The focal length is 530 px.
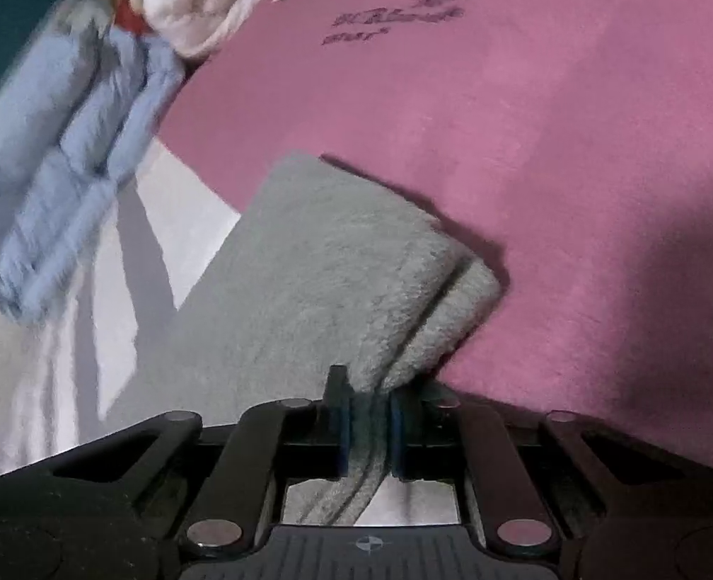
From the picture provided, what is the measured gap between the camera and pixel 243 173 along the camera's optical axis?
319 mm

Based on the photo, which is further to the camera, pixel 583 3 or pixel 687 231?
pixel 583 3

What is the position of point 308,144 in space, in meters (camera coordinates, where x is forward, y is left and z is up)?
(0.266, 0.025, 0.075)

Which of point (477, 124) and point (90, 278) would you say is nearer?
point (477, 124)

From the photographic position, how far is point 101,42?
2.286 feet

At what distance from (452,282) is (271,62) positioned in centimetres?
36.5

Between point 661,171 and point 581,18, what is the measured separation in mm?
79

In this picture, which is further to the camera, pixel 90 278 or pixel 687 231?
pixel 90 278

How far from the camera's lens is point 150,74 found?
0.748 meters

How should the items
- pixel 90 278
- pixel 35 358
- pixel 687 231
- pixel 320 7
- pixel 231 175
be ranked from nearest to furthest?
1. pixel 687 231
2. pixel 231 175
3. pixel 320 7
4. pixel 90 278
5. pixel 35 358

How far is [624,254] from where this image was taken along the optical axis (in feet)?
0.349

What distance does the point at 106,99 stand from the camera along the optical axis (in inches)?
28.62

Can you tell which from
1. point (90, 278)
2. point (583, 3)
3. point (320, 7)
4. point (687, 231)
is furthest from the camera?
point (90, 278)

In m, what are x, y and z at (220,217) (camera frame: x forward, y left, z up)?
(0.306, 0.082, 0.042)

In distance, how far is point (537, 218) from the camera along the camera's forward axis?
130 millimetres

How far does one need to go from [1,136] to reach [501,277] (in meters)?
0.839

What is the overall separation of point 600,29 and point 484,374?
0.116m

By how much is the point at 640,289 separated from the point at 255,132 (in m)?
0.294

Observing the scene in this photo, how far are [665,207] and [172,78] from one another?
80.8 centimetres

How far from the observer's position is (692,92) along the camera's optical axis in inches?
4.20

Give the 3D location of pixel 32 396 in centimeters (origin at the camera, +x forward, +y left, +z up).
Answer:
(59.3, 42.8, -14.6)

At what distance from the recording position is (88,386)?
37.3 cm

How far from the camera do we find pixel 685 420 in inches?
3.18
